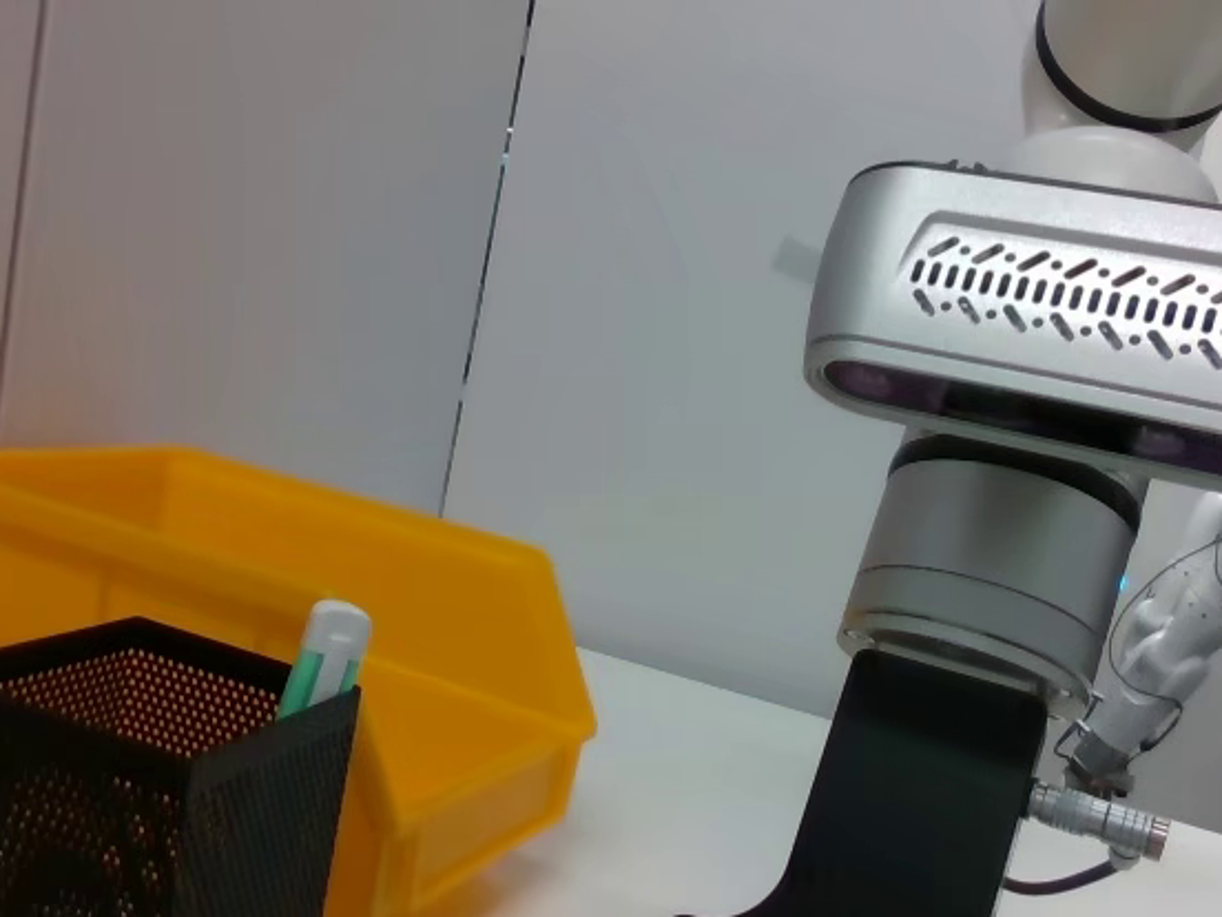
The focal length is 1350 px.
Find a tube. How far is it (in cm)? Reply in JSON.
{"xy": [326, 656], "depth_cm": 33.0}
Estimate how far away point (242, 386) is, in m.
0.65
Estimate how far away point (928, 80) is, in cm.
76.8
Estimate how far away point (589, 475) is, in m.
0.86
